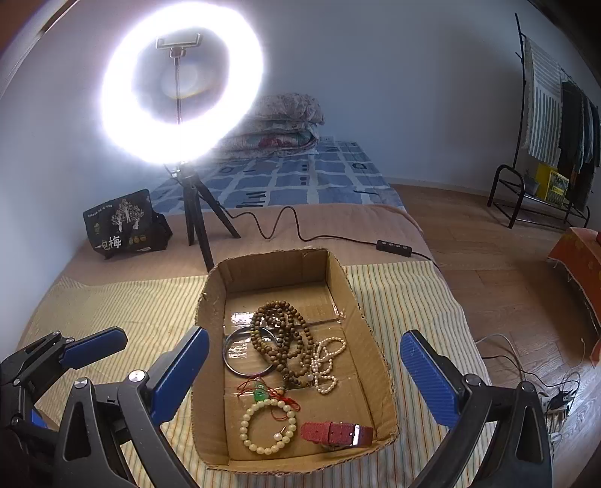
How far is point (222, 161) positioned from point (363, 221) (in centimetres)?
88.1

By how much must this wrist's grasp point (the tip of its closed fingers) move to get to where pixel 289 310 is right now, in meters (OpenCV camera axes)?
(-0.018, 0.029, 0.171)

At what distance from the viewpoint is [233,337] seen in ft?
0.92

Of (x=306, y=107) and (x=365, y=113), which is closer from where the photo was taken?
(x=306, y=107)

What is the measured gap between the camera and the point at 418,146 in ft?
4.54

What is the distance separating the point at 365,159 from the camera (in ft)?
3.28

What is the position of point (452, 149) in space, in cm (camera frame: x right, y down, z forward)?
(115.0, -84.6, 133.6)

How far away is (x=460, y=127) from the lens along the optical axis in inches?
47.24

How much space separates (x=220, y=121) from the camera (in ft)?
0.93

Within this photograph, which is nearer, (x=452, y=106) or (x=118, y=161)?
(x=118, y=161)

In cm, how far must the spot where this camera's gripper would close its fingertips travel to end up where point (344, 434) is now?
10.5

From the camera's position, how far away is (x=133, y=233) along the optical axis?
42.0cm

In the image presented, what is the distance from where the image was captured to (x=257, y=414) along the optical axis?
0.664 ft

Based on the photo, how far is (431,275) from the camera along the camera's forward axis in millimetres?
355

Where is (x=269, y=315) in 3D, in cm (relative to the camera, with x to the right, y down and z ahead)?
(-4.2, 7.2, 29.8)

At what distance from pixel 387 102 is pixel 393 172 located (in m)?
0.54

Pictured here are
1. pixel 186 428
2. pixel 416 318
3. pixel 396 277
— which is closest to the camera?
pixel 186 428

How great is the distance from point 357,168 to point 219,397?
917 millimetres

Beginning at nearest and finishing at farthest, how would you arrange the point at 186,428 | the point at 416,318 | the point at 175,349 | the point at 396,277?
the point at 175,349 → the point at 186,428 → the point at 416,318 → the point at 396,277

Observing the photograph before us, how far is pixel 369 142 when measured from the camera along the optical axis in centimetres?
142.0

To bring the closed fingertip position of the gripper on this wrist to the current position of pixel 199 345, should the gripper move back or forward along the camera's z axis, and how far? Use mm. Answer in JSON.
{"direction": "back", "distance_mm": 30}

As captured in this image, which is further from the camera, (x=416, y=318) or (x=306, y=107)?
(x=306, y=107)

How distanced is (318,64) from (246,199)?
3.897 feet

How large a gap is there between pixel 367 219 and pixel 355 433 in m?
0.45

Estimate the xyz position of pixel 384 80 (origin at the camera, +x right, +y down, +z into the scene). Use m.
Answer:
(0.546, -1.192, 1.108)

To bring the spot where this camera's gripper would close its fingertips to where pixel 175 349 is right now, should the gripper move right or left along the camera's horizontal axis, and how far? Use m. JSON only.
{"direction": "left", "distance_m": 0.057}

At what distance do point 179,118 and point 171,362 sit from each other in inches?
13.79
